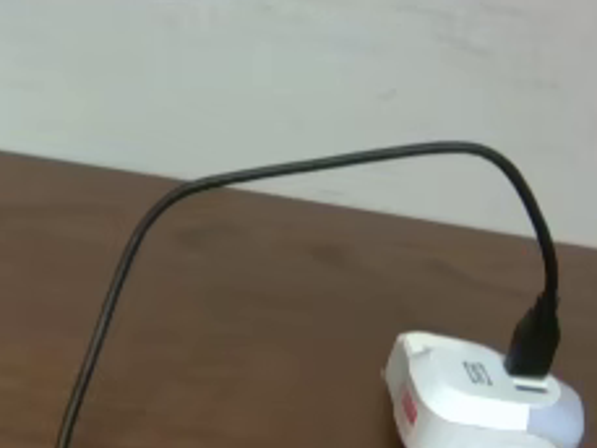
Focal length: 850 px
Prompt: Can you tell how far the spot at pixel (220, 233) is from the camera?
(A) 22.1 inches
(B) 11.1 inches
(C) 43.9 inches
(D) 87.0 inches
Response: A

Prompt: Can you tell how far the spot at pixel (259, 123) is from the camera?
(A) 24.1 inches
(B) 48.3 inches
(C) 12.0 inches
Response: A

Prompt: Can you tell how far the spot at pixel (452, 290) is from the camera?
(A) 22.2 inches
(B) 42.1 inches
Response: A

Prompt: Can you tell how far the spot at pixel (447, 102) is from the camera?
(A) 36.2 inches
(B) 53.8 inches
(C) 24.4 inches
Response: C

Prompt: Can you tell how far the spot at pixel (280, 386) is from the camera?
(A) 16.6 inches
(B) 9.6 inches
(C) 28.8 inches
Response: A

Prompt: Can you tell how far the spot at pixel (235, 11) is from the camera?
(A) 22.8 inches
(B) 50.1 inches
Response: A

